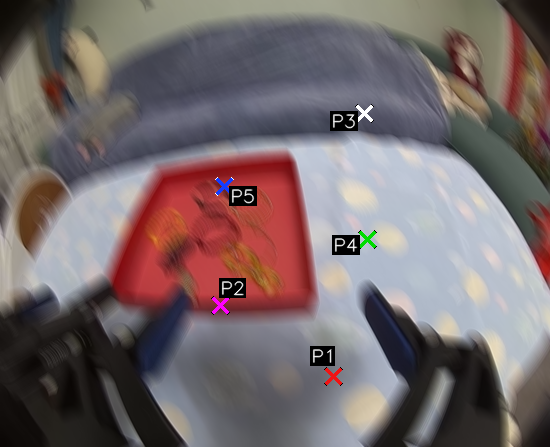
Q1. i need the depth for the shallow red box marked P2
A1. 7.3 inches.

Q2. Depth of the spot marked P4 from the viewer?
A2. 10.7 inches.

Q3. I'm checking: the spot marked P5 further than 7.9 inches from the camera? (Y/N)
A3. Y.

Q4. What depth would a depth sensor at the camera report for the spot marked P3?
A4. 30.7 inches.

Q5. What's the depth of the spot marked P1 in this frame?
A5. 6.6 inches.

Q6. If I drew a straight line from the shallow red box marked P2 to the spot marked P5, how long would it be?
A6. 8.7 inches.

